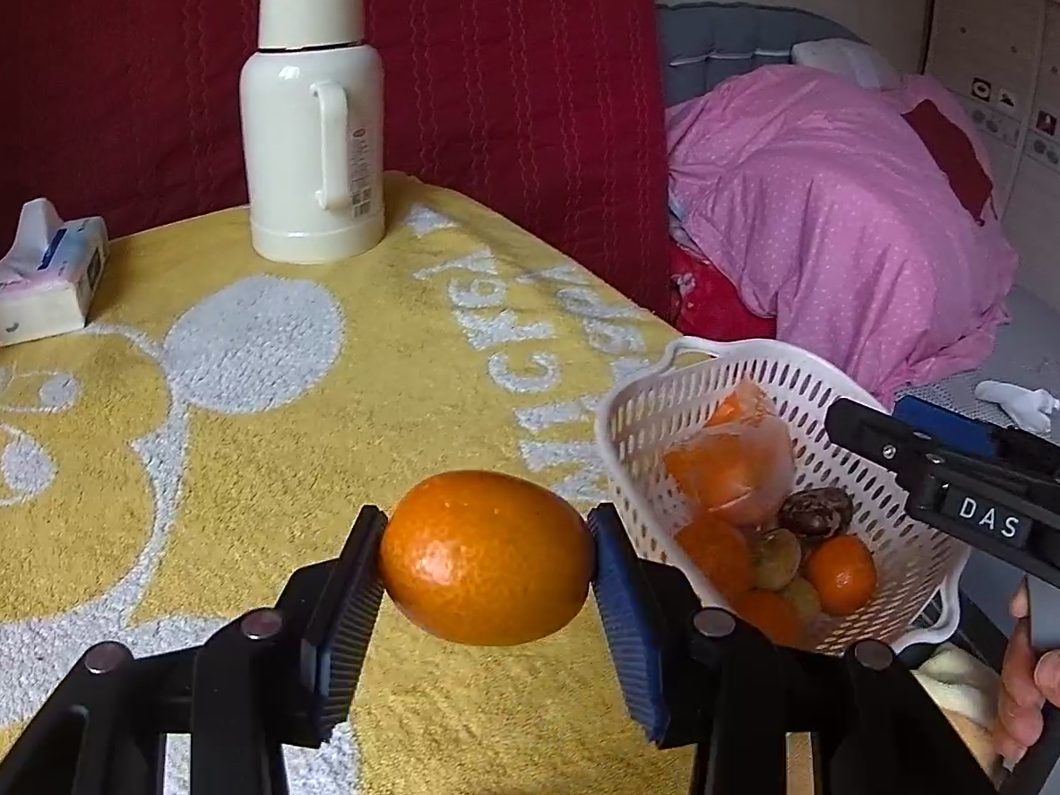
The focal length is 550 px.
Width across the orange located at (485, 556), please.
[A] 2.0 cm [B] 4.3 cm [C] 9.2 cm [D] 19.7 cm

B

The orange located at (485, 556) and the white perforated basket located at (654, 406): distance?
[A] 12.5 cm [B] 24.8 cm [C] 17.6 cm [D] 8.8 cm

C

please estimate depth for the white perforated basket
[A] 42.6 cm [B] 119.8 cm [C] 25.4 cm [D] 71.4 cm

C

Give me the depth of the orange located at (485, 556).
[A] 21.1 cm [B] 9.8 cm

B

